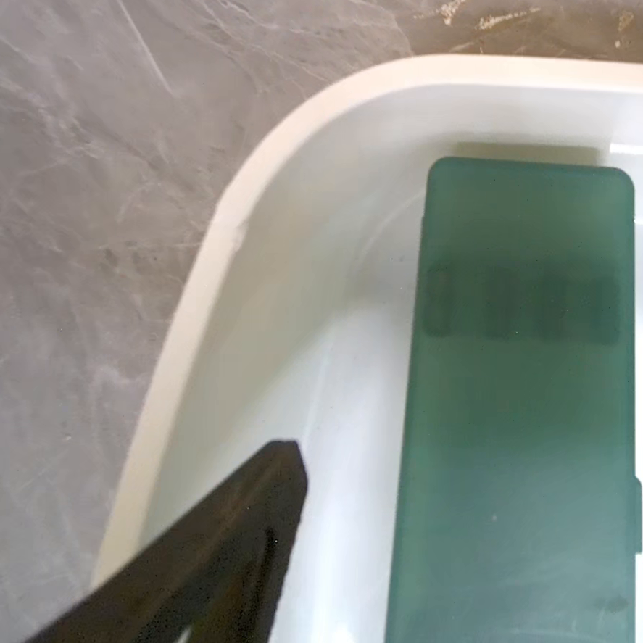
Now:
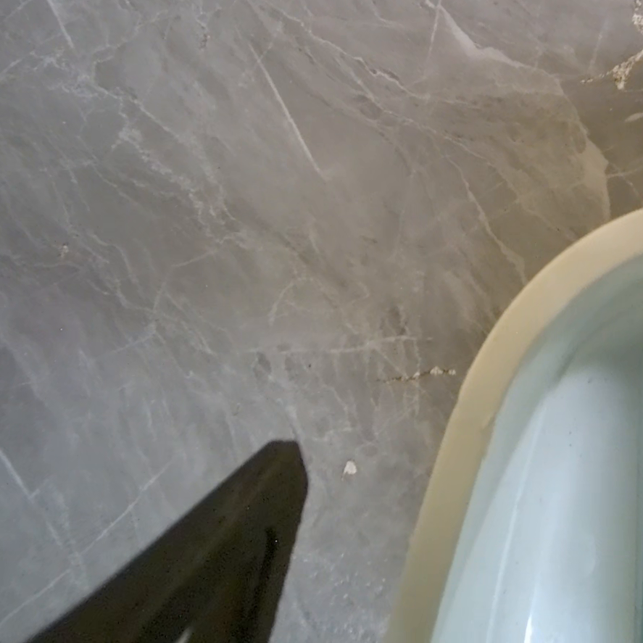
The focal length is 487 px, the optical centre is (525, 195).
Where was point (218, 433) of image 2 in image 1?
[64, 321]
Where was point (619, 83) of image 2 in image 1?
[446, 20]
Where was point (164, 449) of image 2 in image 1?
[8, 338]
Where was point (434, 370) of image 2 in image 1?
hidden
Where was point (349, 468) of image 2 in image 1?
hidden
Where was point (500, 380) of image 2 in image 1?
[263, 193]
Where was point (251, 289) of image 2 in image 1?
[100, 194]
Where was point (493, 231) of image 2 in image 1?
hidden
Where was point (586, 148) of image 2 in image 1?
hidden
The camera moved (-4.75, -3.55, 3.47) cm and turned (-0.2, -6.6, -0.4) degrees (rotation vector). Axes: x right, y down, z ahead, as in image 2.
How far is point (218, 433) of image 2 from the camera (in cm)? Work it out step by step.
Match in image 1: (64, 321)
Lens distortion: small, but non-square pixels can throw off triangulation
Estimated depth: about 17.4 cm
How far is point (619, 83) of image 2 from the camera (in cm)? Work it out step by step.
Match in image 1: (446, 20)
Lens distortion: small, but non-square pixels can throw off triangulation
Estimated depth: about 19.4 cm
